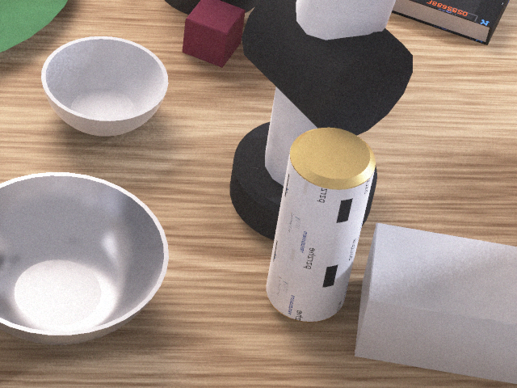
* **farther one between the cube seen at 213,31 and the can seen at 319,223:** cube
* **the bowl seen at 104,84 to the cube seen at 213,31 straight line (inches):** 3.6
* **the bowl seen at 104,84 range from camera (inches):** 46.5
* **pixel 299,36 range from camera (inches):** 39.4
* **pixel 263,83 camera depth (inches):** 47.6
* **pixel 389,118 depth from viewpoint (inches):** 47.2
